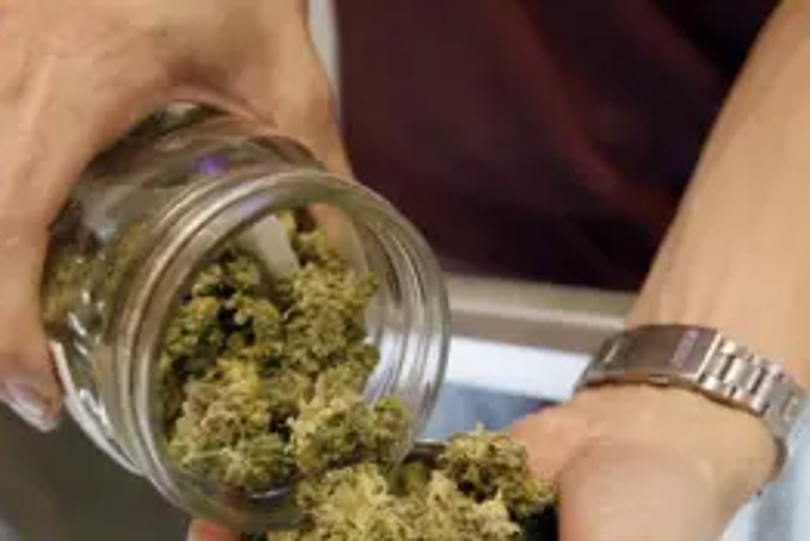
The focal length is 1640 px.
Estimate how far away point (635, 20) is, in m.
0.58
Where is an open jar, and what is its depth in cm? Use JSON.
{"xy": [177, 239], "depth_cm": 42.2}
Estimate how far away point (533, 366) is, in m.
0.59
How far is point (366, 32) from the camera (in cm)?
63.6
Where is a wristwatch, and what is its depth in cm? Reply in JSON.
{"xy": [703, 375], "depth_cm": 48.4}
